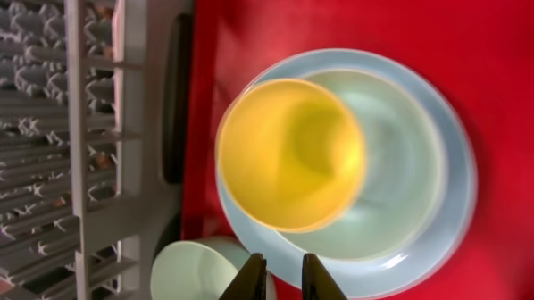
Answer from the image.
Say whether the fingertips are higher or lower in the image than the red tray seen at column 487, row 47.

lower

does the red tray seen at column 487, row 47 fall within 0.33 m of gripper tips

yes

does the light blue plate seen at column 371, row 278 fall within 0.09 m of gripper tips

no

